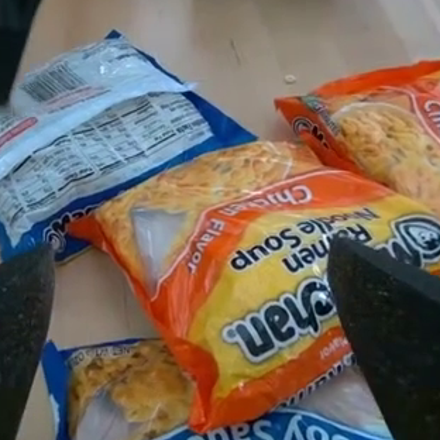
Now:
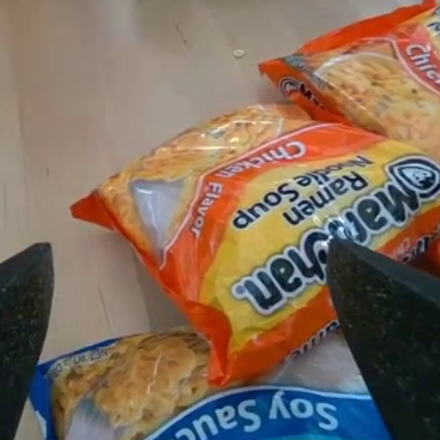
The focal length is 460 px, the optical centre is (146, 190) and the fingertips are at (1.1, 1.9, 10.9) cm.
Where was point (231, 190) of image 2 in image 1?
[232, 229]
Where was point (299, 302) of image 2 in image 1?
[290, 353]
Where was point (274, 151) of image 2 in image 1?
[279, 194]
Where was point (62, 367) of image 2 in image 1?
[84, 356]
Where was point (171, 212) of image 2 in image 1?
[169, 244]
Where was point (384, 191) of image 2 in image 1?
[387, 247]
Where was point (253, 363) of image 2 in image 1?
[236, 412]
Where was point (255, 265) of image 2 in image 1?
[249, 310]
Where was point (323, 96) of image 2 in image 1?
[335, 142]
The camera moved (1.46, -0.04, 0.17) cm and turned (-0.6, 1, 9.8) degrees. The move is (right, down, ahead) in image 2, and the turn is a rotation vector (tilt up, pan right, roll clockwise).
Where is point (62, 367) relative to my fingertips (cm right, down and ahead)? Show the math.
In image 1: (84, 356)
Lens distortion: small
With the camera's turn undone = (84, 356) rotated by (0.6, -1, -9.8) degrees = (105, 360)
Shift in x = 105 - 62 = 43 px
Pixels from centre = 105 - 146 = -41 px
Depth = (focal length * move right - pixels from centre * move ahead) / shift = (460 * 1.46 - (-41) * 0.17) / 43 = (671.6 - (-6.97)) / 43 = 678.57 / 43 = 15.8 cm
Right of the camera = (x - centre x) * depth / focal length = (62 - 146) * 15.8 / 460 = -2.9 cm
Down from the camera = (y - centre y) * depth / focal length = (367 - 190) * 15.8 / 460 = 6.1 cm
Offset = (right, down, depth) - fingertips = (-2.9, 6.1, 15.8) - (1.1, 1.9, 10.9) = (-4.0, 4.2, 4.9) cm
Would closing now pinch that exact spot? no
